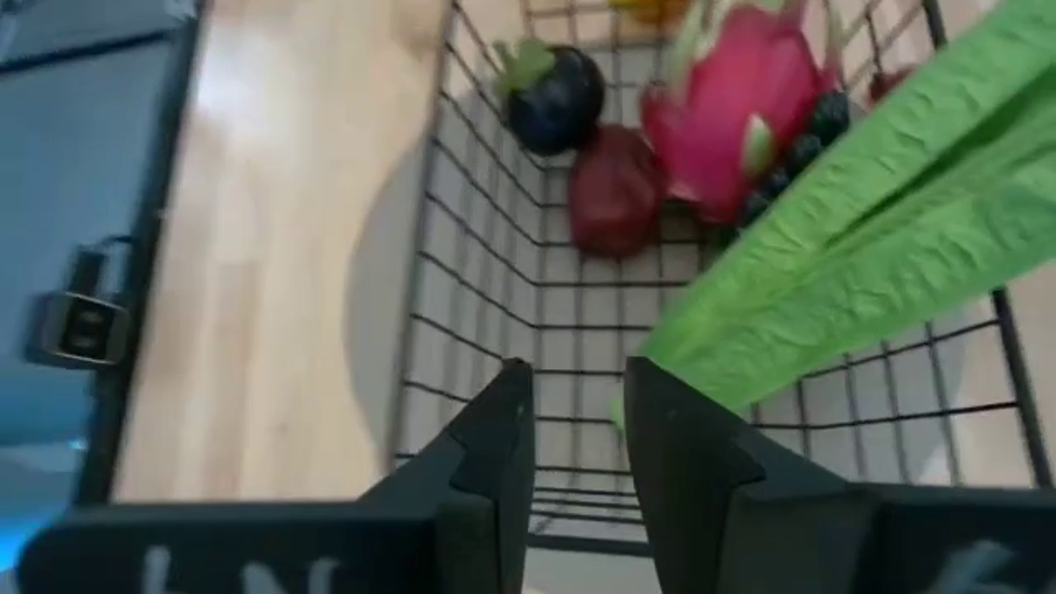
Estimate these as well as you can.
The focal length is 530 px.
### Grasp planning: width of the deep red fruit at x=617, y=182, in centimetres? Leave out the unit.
5

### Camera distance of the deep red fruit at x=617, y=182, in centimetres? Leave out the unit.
29

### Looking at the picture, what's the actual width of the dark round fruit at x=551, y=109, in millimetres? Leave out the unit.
40

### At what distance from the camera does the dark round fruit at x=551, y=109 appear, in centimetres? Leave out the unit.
28

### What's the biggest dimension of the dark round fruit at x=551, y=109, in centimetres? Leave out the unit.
6

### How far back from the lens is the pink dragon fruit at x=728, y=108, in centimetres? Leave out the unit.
25

